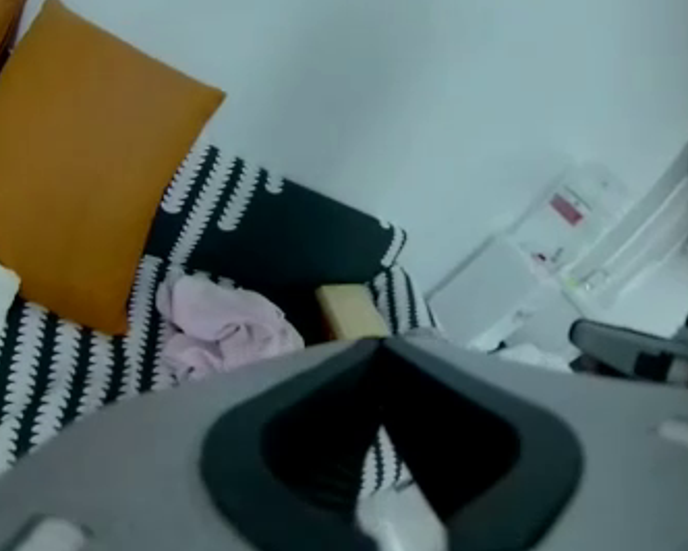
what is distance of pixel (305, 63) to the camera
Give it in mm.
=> approx. 663 millimetres
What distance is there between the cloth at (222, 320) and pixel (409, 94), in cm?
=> approx. 79.7 centimetres
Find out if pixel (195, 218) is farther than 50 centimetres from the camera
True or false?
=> true
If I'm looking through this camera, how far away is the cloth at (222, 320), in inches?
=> approx. 28.7 inches
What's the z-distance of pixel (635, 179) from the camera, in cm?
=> approx. 157.7 centimetres
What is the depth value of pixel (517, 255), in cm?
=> approx. 130.2 centimetres
